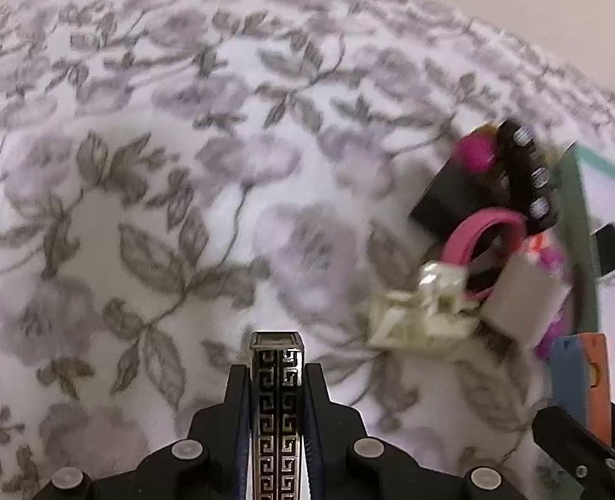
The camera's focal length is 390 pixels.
Give me the depth of the floral bedspread at 84,197.
0.224 metres
Is point 520,282 set back farther from the camera than point 121,43?
no
How much distance lies between the floral bedspread at 84,197 and point 410,440, point to point?
0.249 metres
Now find how far point 183,302 is from point 517,29.
0.516 metres
Is point 183,302 in front of point 517,29, as seen from the camera?
yes
In this picture, how far from the camera is point 481,14?
0.399 metres
Guess how far point 272,372 is from the lens.
0.108 metres
Roughly how far is point 520,282 from point 481,14 in the actual scene?
0.404 metres
